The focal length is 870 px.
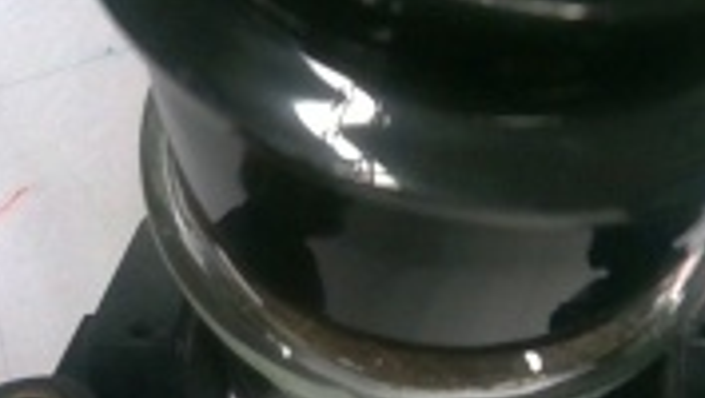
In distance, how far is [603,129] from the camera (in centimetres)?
4.4

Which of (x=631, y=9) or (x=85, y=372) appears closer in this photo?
(x=631, y=9)

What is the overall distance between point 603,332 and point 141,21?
1.62 inches

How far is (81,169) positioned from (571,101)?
0.21m

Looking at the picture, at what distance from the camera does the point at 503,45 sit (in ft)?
0.14

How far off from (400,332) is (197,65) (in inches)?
1.02

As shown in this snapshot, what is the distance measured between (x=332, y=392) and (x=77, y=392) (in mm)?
21

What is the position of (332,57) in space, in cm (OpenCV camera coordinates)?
(-0.1, -0.7, 4.5)

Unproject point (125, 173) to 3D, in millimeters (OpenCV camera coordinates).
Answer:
(-63, -7, 237)

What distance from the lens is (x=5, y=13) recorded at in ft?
0.86

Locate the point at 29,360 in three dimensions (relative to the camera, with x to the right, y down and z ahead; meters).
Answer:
(-0.080, 0.040, 0.209)

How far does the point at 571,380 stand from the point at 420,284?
0.73 inches

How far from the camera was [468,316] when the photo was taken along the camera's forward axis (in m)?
0.06

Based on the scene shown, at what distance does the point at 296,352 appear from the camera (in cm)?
6.5

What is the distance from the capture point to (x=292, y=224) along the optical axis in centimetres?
5.3

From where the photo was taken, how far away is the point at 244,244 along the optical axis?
61 mm

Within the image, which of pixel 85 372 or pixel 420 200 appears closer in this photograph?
pixel 420 200

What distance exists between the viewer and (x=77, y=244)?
225 mm

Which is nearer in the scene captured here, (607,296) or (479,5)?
(479,5)

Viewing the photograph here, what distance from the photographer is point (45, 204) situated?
0.757 feet
